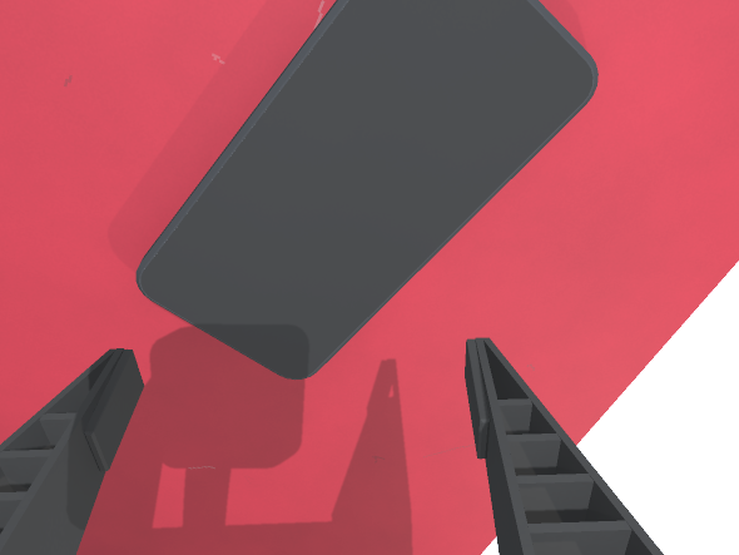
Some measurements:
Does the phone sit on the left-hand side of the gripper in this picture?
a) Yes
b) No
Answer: b
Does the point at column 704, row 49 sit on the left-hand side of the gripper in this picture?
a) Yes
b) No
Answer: b
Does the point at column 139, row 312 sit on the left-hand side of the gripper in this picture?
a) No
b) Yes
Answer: b
